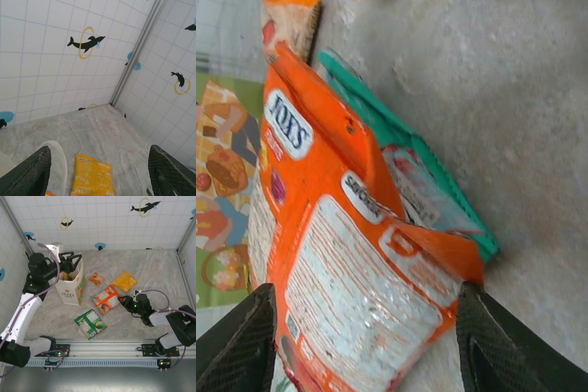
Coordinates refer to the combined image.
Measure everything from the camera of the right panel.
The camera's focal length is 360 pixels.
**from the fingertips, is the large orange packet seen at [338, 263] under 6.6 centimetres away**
yes

